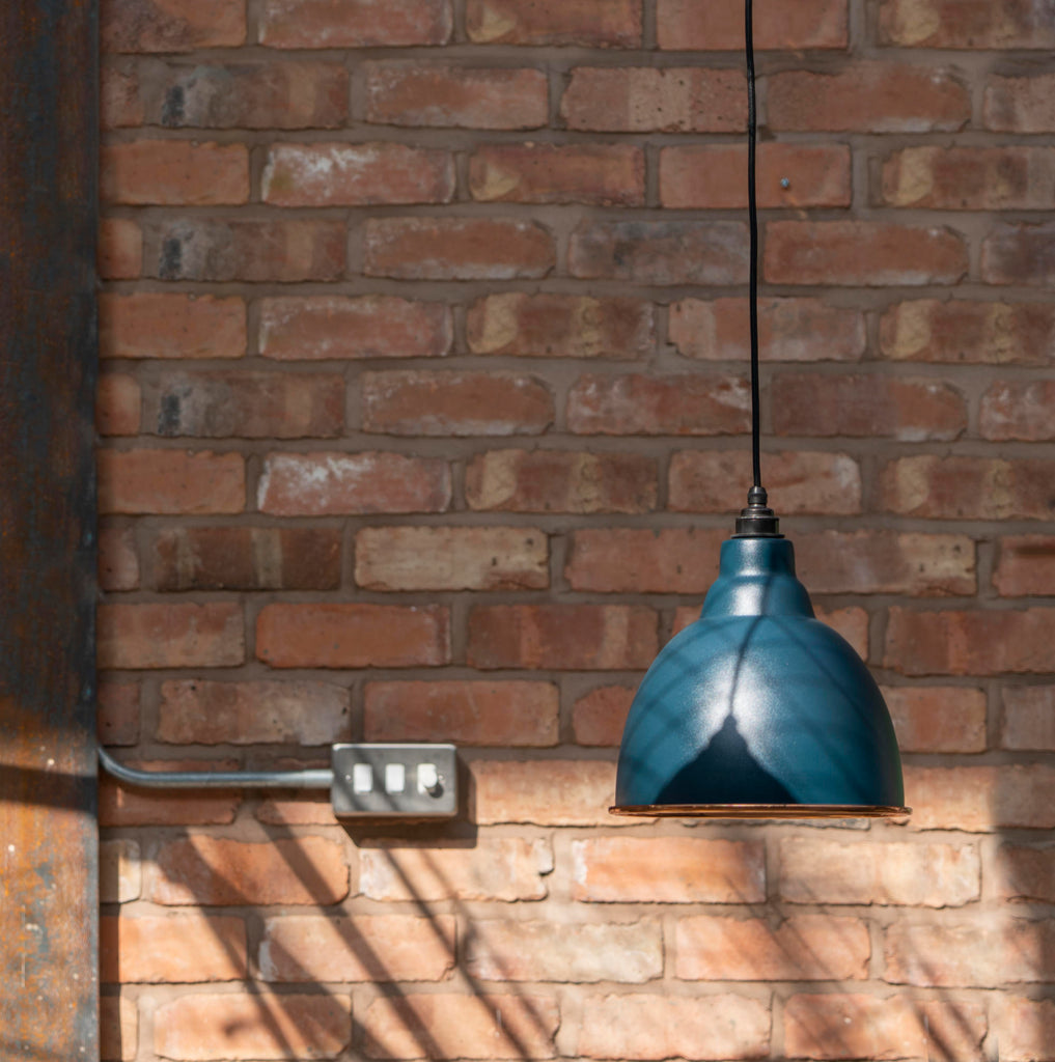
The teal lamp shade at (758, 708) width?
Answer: Roughly 0.24 m
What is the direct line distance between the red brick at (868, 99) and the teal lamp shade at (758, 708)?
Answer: Roughly 0.89 m
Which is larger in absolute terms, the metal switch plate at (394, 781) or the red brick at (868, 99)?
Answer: The red brick
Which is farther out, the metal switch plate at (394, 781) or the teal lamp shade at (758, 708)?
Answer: The metal switch plate
